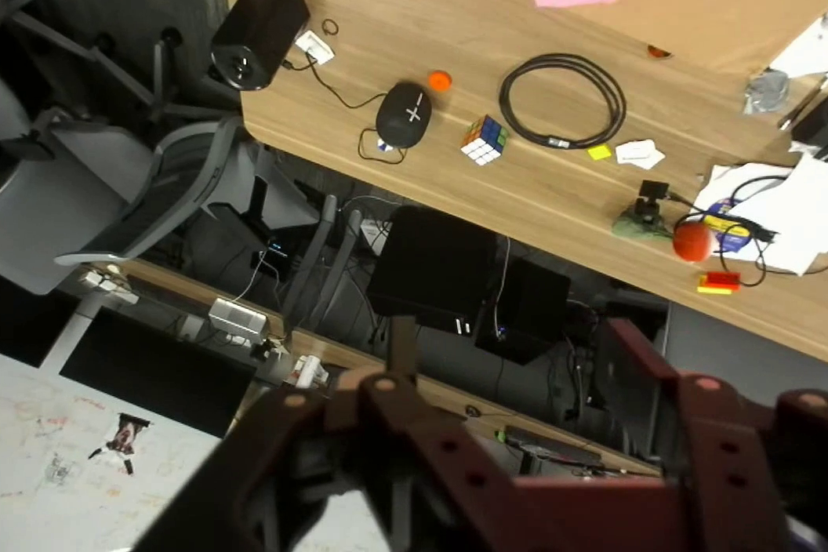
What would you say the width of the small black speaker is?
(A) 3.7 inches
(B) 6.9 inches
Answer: (A)
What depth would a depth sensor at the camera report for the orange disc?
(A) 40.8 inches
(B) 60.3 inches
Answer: (A)
